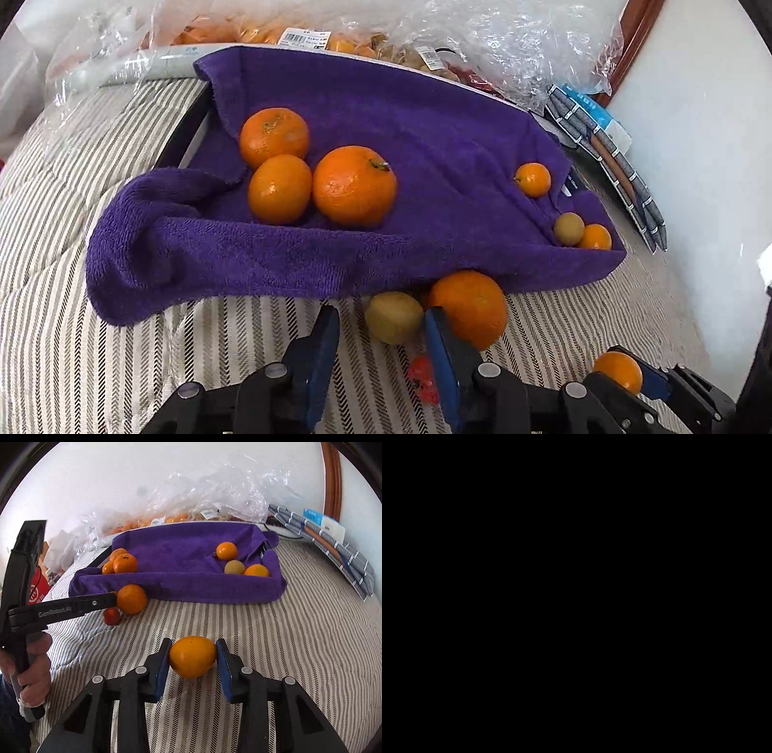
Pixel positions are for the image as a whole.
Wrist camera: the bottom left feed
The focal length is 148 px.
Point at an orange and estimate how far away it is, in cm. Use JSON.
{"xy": [193, 656], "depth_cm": 9.8}
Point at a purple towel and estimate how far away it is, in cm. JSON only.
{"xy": [186, 556], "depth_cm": 24.1}
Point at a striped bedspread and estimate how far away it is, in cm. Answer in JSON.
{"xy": [299, 633], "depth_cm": 13.0}
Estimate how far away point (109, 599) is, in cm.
16.2
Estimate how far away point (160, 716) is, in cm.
9.5
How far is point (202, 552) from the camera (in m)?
0.240
